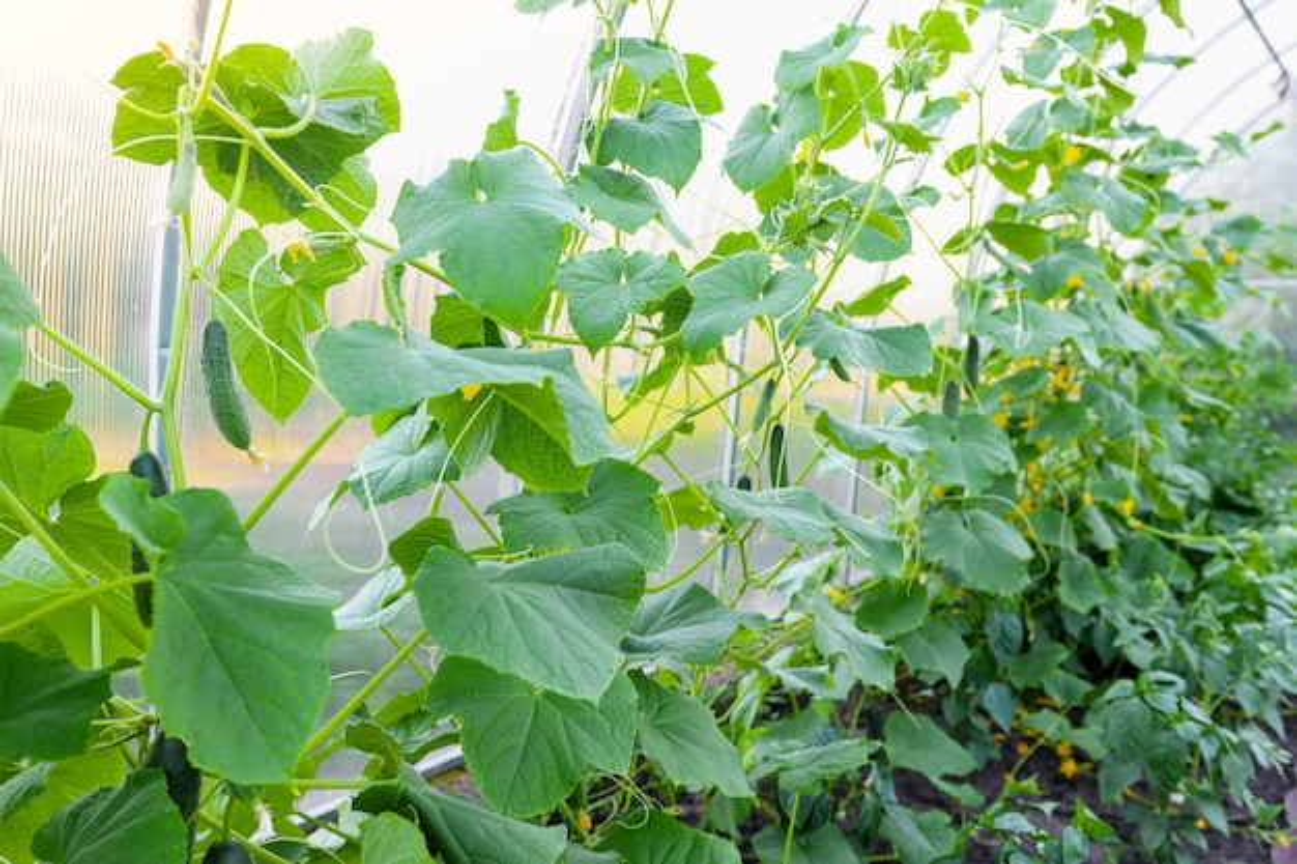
[INFO] point-to-point distance the plant stem at pixel (365, 693)–the green leaf at pixel (235, 647): 30.1 cm
[INFO] the green leaf at pixel (235, 647) vs the plant stem at pixel (365, 693) nearer: the green leaf
[INFO] distance from camera to the large green leaf at pixel (448, 371): 101.0 cm
[INFO] camera depth of the small cucumber at pixel (137, 556): 107.0 cm
[INFO] distance from camera to the point at (512, 255): 112.6 cm
[INFO] range to the point at (587, 674): 107.0 cm
[INFO] which nearer the point at (202, 610) vs the point at (425, 195): the point at (202, 610)
